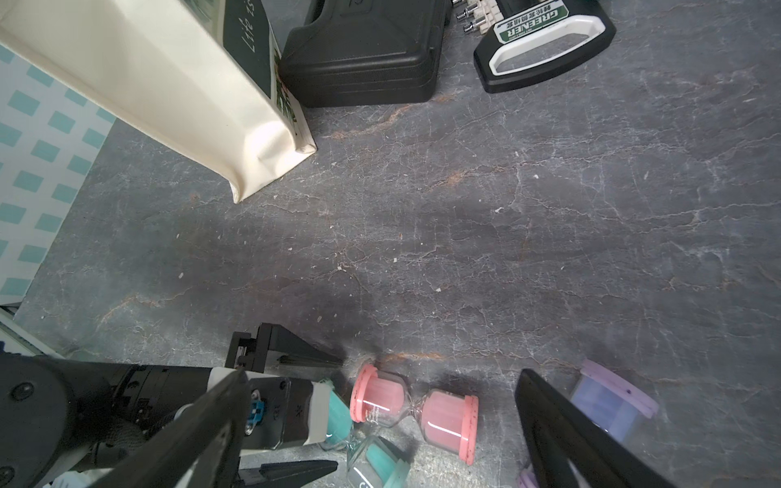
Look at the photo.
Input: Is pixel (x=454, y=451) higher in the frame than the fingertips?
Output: No.
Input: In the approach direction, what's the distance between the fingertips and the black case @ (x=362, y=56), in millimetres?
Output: Something like 283 millimetres.
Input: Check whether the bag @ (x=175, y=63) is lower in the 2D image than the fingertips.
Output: No.
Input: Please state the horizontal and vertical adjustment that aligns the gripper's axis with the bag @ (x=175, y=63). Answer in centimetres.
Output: Go 18.9 centimetres left and 10.8 centimetres up.
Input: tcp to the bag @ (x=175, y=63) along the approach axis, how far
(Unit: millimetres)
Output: The bag @ (x=175, y=63): 218 millimetres.
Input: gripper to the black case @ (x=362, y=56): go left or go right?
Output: Left.
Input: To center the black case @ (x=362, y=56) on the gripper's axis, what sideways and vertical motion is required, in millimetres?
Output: Go 27 millimetres left and 118 millimetres up.
